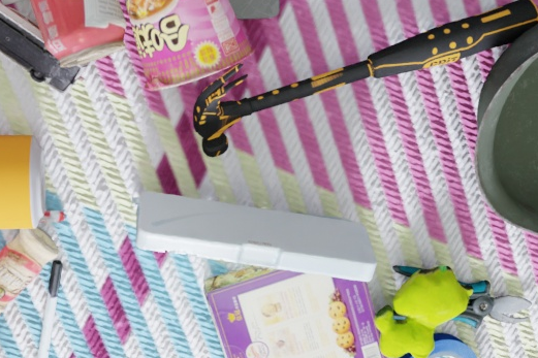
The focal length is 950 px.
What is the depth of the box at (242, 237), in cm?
80.4
